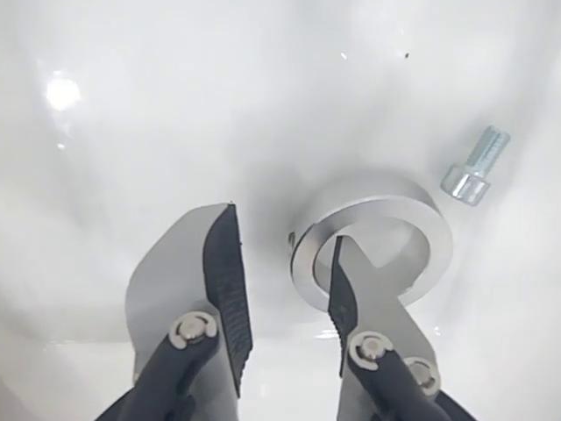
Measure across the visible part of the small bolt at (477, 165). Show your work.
Real span ≈ 2.3 cm
Edges: (455, 199), (501, 131)
Span in pixels = √((501 − 455)² + (199 − 131)²) = 82 px
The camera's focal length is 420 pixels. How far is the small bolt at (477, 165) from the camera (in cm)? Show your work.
Distance = focal length × real span ÷ span in pixels = 420 × 2.3 ÷ 82 = 11.8 cm
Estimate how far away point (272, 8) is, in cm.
10.0
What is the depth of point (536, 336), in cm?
18.2
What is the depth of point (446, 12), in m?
0.102
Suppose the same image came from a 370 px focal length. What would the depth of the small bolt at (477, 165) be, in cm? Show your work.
Distance = focal length × real span ÷ span in pixels = 370 × 2.3 ÷ 82 = 10.4 cm
